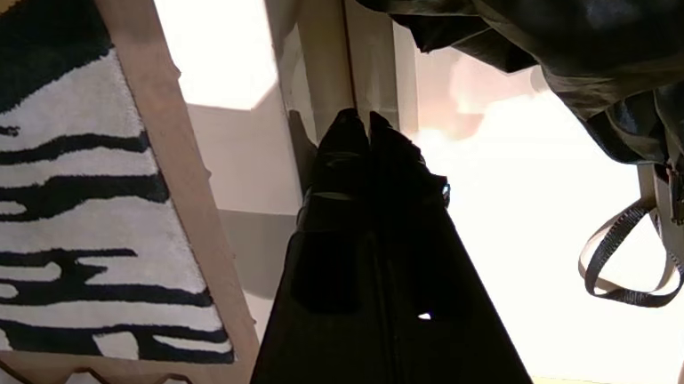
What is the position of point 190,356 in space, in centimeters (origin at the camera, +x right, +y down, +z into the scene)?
(-23.0, 24.7, 86.5)

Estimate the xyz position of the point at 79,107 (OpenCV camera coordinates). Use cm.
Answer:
(-29.4, -9.5, 62.0)

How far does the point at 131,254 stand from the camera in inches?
29.76

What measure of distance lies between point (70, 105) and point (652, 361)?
589 mm

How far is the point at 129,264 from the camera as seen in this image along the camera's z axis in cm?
76.9

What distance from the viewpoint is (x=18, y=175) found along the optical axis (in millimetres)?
700

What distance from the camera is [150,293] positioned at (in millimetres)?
797

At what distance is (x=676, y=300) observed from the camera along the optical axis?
283mm

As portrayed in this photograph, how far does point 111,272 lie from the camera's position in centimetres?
78.6

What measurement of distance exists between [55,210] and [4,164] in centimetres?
8.3

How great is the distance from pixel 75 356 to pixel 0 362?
0.174 m

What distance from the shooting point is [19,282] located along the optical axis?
834 mm

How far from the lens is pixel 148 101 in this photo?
604 mm

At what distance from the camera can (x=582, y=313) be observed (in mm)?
292

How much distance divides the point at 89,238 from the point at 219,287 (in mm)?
185

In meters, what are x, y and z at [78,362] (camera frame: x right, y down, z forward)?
(-0.436, 0.281, 0.932)

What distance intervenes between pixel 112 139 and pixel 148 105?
7.1cm

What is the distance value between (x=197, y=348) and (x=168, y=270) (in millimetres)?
155
